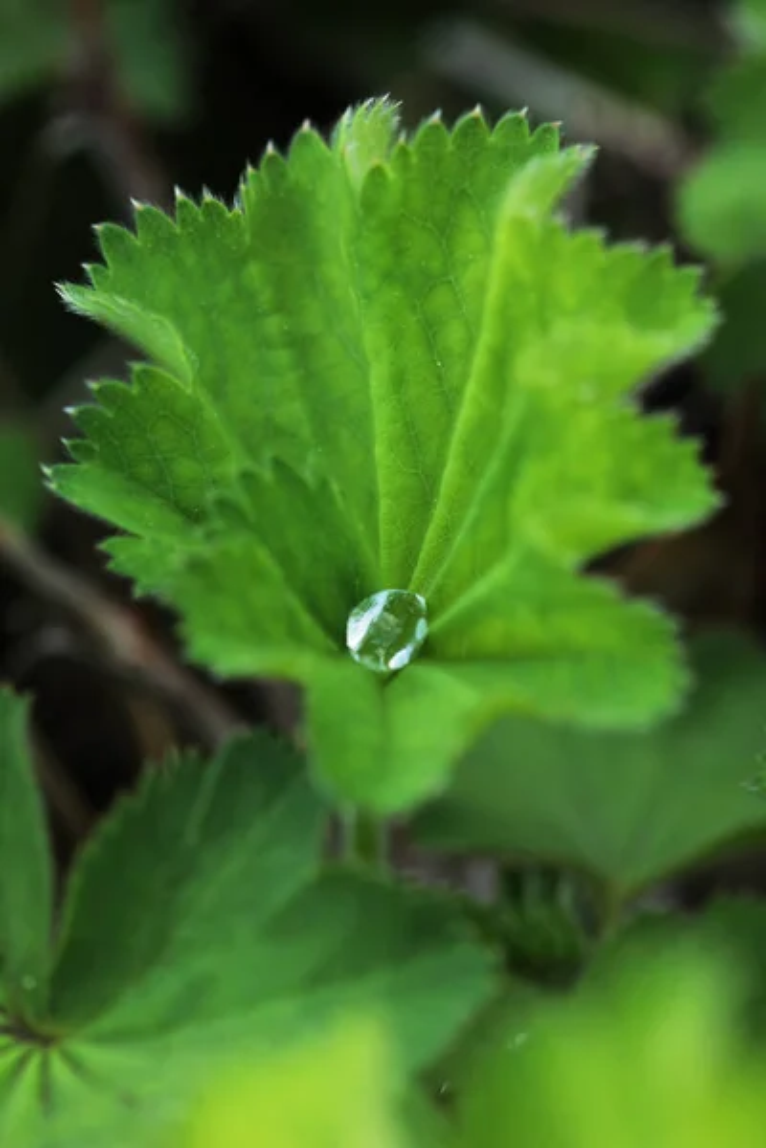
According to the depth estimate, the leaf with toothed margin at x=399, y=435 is 0.15 m from the camera.
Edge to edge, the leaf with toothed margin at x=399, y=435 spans 0.04 m.
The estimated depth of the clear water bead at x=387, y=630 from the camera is 0.14 m.
